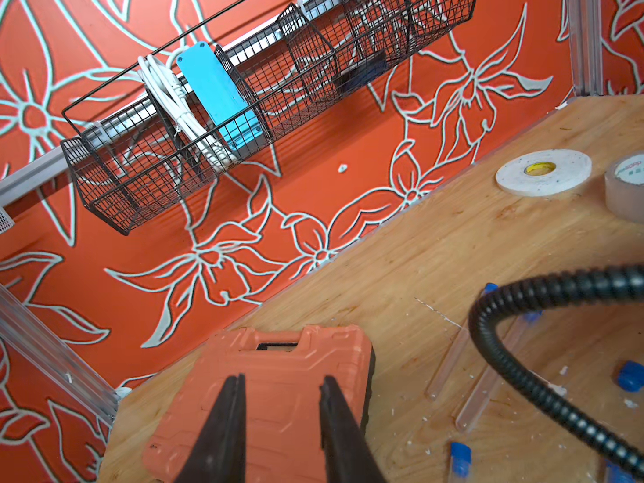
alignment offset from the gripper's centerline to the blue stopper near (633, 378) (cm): 28.5 to the right / 12.8 down
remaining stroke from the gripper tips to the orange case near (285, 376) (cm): 17.6
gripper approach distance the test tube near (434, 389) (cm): 14.6
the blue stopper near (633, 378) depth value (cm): 24.2
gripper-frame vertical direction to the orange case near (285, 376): down
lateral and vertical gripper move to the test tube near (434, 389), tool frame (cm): 15.9 to the right / 20.4 down
